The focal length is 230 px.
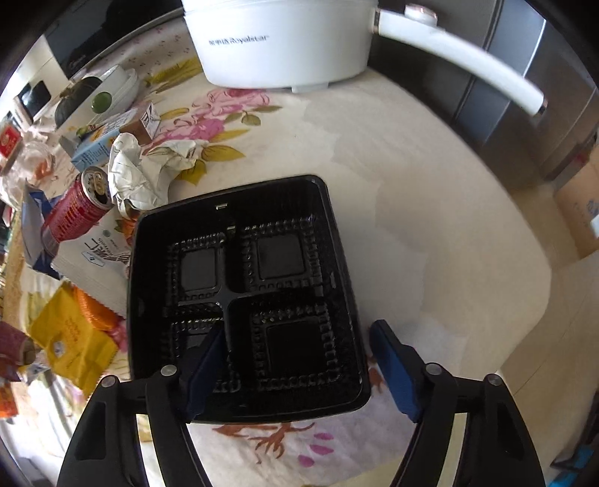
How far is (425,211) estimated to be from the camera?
0.143 meters

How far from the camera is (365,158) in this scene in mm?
160

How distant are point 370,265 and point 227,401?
107 millimetres

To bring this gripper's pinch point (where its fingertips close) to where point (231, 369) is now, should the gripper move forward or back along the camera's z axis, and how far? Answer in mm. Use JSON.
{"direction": "back", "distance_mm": 23}

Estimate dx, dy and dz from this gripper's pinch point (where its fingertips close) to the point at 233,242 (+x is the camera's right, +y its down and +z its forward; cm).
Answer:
(-4.1, -4.9, 0.1)

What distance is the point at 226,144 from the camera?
17.2 centimetres

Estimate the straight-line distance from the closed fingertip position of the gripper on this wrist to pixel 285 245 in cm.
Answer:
4.8

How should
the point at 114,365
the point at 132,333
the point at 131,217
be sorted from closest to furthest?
the point at 132,333 → the point at 114,365 → the point at 131,217

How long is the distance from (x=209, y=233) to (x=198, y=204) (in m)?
0.023

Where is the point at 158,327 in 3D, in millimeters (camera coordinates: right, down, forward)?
(-81, 37, 110)

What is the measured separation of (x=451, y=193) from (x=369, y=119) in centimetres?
10.1

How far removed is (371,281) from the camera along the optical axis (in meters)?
0.128

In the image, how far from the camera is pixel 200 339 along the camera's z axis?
0.382 feet

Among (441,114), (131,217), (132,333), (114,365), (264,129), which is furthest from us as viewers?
(441,114)

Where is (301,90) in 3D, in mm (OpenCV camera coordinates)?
(0, -184, 196)

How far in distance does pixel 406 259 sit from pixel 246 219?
3.88 inches

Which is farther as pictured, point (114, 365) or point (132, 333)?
point (114, 365)

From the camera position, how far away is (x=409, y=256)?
132 millimetres

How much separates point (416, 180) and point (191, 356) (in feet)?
0.592

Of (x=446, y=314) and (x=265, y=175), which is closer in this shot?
(x=446, y=314)

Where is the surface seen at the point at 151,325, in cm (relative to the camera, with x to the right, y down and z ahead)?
(-8.3, 3.5, 10.6)

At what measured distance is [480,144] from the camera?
228 mm

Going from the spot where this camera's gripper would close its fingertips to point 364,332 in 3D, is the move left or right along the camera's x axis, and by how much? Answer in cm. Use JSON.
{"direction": "right", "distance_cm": 3.4}

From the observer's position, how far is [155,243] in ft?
0.393

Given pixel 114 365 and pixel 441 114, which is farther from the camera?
pixel 441 114

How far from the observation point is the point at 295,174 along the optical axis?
0.513 ft
